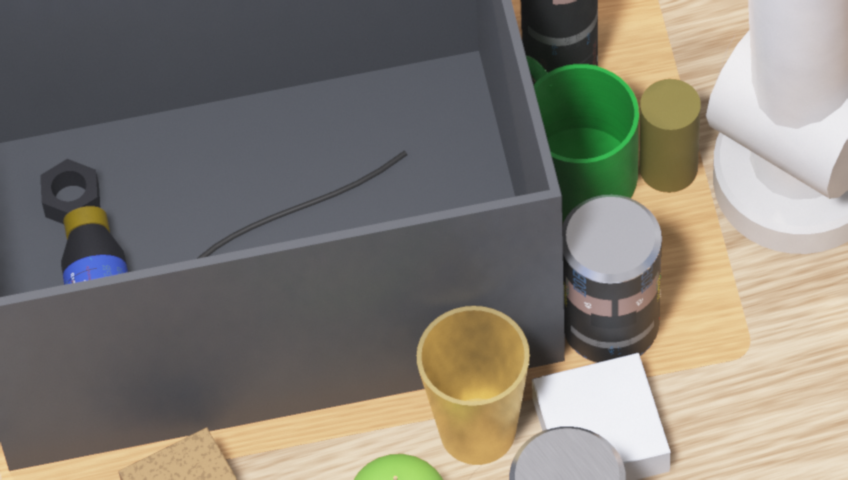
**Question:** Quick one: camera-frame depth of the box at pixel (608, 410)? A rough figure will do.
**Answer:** about 2.6 m

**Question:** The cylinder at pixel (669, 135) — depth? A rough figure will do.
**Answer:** about 2.6 m

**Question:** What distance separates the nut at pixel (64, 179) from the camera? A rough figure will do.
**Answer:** about 2.7 m

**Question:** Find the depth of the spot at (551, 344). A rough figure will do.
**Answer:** about 2.6 m

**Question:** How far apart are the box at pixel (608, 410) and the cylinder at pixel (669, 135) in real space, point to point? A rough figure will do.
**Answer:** about 0.2 m

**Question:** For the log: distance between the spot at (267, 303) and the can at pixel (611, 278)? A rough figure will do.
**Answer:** about 0.2 m

